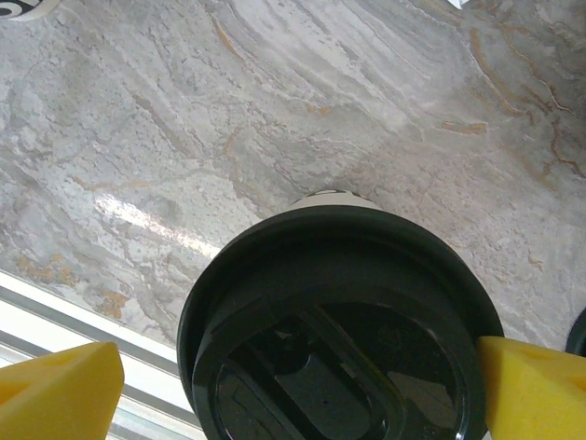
camera-to-black lid at <337, 336> distance ... 0.087 m.
camera-to-spot at <17, 223> distance ... 0.217 m.
camera-to-spot at <234, 252> distance ... 0.100 m.
camera-to-spot at <444, 311> distance ... 0.086 m.
camera-to-spot at <153, 282> distance ... 0.222 m.
